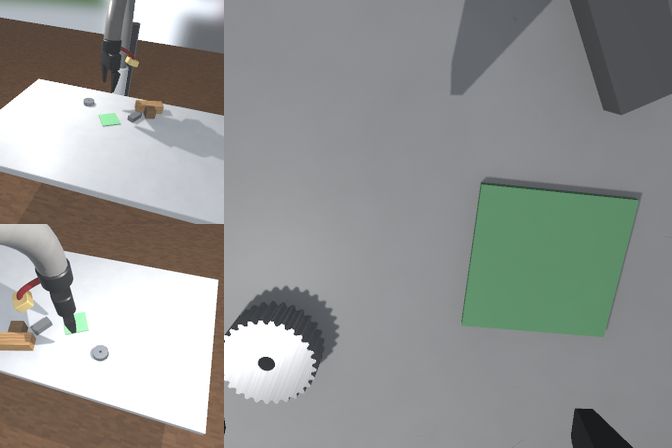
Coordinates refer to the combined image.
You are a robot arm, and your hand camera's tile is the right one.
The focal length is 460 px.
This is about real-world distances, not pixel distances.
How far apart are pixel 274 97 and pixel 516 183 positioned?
0.394ft

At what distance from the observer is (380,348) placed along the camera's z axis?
25.6cm

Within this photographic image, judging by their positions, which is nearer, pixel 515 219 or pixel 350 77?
pixel 350 77

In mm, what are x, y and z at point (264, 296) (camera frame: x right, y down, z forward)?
(-96, 38, 243)

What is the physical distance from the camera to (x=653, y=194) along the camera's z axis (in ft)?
0.76

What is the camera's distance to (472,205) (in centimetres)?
23.0

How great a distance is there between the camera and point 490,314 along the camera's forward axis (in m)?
0.25

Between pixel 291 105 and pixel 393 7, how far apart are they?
2.50 inches

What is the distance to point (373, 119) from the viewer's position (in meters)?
0.21

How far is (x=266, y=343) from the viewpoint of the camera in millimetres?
230

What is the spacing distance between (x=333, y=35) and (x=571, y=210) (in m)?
0.14

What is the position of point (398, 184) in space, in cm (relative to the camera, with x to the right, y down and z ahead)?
(-2.4, -1.9, 22.5)

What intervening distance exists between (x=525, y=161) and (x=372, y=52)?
0.285 ft

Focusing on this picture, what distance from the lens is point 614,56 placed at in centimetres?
18.8

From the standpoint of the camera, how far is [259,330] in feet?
0.75
